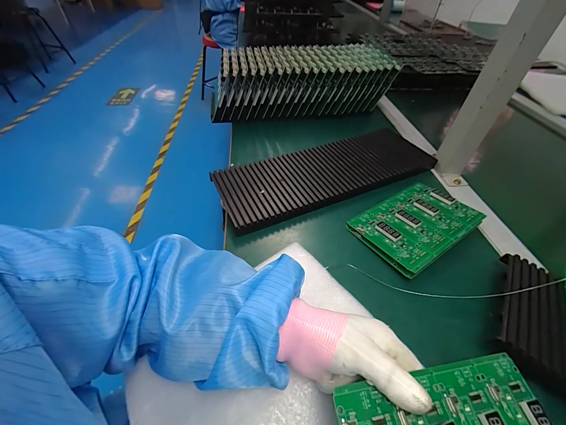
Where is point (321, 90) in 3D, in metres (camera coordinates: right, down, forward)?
(0.091, -0.285, 0.607)

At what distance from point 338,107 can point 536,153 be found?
51.4cm

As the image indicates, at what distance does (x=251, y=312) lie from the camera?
0.213 meters

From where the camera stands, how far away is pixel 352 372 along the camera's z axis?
20.4cm

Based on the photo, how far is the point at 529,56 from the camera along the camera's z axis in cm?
35.3

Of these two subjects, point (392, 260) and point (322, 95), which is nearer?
point (392, 260)

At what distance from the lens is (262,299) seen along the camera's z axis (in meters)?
0.217

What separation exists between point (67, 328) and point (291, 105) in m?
0.575

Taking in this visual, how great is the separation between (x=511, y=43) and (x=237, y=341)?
19.68 inches

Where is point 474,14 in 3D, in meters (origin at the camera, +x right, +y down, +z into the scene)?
(1.134, -1.175, 1.543)

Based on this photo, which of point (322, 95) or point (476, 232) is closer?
point (476, 232)

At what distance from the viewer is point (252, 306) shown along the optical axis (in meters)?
0.216

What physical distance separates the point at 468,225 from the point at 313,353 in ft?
1.053

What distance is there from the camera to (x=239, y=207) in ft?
1.327

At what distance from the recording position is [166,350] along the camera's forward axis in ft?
0.747

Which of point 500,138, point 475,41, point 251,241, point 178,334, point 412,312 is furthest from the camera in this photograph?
point 475,41

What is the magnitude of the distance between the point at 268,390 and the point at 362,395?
92 mm

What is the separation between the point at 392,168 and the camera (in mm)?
511

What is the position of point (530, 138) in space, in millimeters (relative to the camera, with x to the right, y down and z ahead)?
(610, -183, 640)

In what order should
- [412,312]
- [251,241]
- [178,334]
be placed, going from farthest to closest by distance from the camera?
1. [251,241]
2. [412,312]
3. [178,334]

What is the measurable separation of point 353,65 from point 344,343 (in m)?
0.567

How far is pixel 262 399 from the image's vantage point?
240 millimetres

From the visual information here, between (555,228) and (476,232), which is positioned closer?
(476,232)
